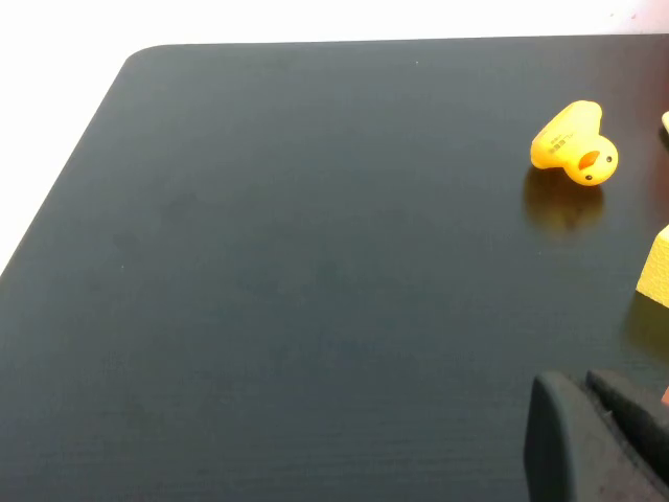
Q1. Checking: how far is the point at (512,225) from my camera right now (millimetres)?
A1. approximately 356 millimetres

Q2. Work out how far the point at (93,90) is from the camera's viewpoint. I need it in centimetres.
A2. approximately 60 centimetres

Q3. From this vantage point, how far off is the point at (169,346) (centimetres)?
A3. approximately 29 centimetres

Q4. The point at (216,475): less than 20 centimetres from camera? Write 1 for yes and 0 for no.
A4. 0

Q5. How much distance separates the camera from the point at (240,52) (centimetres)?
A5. approximately 56 centimetres

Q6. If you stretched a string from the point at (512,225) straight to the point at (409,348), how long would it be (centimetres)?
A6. approximately 11 centimetres

